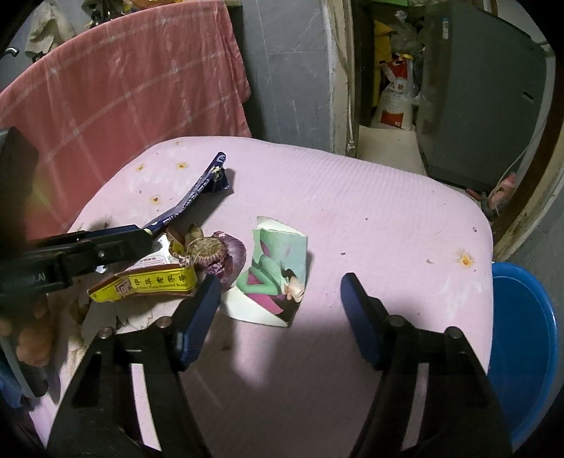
The folded printed card at 275,278 has a depth from the camera of 11.6 cm.
Of the yellow-and-brown wrapper at 148,284 and the spot at pixel 388,320, nearest the camera position is the spot at pixel 388,320.
In camera coordinates, the spot at pixel 125,118 has a depth of 25.1 cm.
The real-world distance between the folded printed card at 275,278 and the yellow-and-brown wrapper at 148,284 is approximately 7.3 cm.
The spot at pixel 384,346 is at a depth of 6.1 cm.
Seen from the camera, the spot at pixel 188,153 lies at a depth of 23.0 cm.
